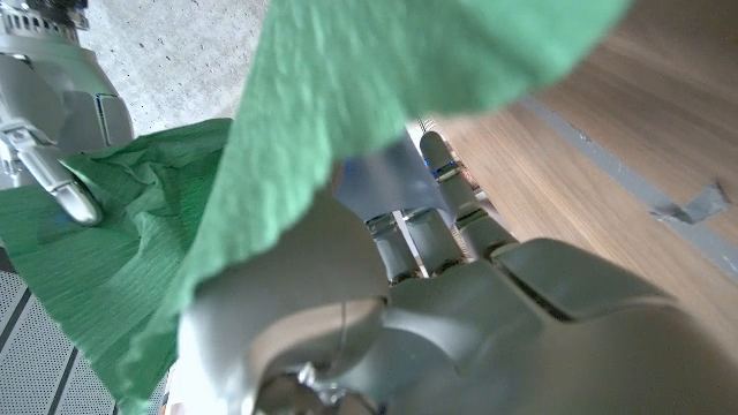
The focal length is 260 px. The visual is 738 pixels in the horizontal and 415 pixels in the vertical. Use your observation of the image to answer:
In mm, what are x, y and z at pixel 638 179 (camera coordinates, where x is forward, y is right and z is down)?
(175, 188, -22)

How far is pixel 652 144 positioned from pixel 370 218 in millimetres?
183

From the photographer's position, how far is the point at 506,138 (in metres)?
0.328

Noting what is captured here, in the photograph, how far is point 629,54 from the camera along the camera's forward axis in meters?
0.147

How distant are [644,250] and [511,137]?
168 mm

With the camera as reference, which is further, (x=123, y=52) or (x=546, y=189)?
(x=123, y=52)

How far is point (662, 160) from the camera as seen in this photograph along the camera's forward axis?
0.155 meters

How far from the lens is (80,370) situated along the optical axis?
3.273ft

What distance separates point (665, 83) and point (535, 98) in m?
0.112

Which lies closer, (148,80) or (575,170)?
(575,170)

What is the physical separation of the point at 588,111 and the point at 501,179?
0.712 feet

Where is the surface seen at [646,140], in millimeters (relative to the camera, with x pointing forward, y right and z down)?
(158, 174, -42)

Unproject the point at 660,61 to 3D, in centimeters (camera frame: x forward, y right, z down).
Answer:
(13.4, 15.5, -7.3)

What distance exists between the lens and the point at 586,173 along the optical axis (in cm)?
21.9

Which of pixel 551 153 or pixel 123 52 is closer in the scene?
pixel 551 153

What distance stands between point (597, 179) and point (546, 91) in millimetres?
80

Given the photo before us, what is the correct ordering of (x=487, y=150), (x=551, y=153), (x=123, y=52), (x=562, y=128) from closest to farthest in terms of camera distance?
1. (x=562, y=128)
2. (x=551, y=153)
3. (x=487, y=150)
4. (x=123, y=52)

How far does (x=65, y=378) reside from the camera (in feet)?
3.116

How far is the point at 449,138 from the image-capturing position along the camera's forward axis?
1.891 ft

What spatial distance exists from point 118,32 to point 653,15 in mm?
1292

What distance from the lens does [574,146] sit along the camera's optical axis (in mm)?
220

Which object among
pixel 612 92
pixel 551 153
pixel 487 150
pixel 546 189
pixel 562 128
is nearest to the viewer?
pixel 612 92

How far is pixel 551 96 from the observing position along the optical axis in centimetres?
22.0
